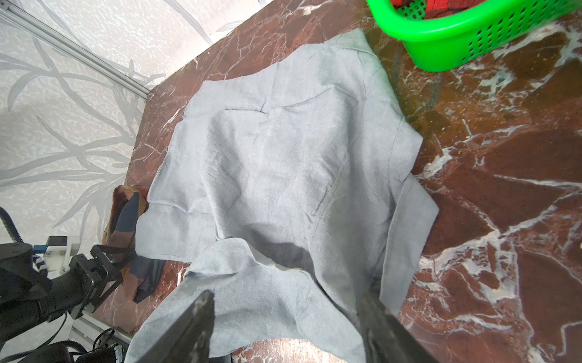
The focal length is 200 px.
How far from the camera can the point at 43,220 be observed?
1.887ft

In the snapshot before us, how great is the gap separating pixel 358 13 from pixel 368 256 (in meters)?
0.364

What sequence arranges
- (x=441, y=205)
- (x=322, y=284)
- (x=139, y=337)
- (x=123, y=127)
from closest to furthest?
(x=322, y=284) < (x=441, y=205) < (x=139, y=337) < (x=123, y=127)

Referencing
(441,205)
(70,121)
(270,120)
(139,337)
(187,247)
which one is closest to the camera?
(441,205)

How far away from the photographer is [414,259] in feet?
0.660

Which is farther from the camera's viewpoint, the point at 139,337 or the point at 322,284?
the point at 139,337

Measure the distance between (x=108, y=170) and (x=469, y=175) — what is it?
0.944 m

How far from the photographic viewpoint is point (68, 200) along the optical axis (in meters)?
0.622

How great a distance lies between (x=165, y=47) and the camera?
655mm

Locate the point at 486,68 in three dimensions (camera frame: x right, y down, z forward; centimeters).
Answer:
(22.3, -11.7, 22.4)

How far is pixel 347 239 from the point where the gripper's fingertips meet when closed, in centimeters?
13.1

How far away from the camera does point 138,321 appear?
1.438 ft

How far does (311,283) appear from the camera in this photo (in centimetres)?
19.7

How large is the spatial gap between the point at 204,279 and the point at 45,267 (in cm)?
29.8

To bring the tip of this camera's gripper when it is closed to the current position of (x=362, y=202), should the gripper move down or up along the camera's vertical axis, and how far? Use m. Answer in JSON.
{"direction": "up", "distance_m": 0.030}

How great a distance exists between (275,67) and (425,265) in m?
0.381

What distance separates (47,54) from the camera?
2.029ft

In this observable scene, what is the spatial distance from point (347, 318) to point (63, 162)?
0.867m

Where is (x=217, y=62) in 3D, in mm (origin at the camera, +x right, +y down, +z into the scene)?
(-179, -305, 553)

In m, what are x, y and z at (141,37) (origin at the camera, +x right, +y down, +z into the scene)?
(-0.433, -0.420, 0.627)

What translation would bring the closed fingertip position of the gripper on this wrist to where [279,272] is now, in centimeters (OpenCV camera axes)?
(-0.3, 4.5, 14.0)

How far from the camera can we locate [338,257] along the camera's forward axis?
19.4cm

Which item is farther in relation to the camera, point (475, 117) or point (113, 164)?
point (113, 164)

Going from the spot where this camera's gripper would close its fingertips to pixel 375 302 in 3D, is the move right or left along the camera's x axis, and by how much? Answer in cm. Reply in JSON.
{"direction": "right", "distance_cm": 3.7}

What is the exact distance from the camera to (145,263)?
42.4 centimetres

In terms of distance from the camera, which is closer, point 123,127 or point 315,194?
point 315,194

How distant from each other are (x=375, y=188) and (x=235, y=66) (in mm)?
443
